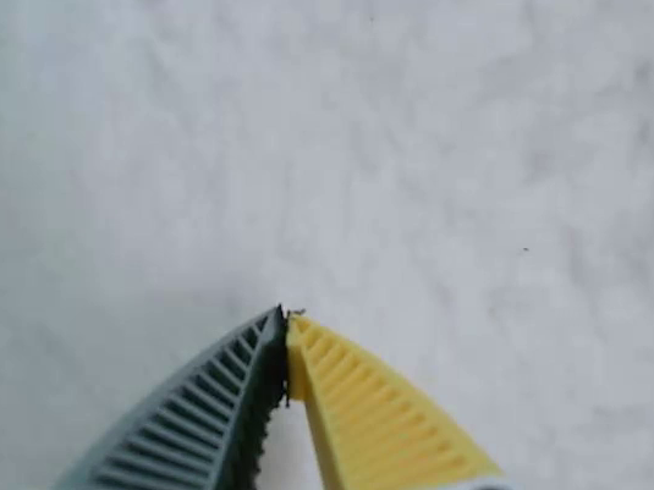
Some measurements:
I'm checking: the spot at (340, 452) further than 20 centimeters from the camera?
No.
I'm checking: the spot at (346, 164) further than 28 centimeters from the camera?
No.
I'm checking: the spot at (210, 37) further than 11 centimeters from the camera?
Yes.
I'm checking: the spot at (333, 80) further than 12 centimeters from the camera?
Yes.
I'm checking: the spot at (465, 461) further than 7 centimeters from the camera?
Yes.
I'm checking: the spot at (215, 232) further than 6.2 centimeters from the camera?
Yes.
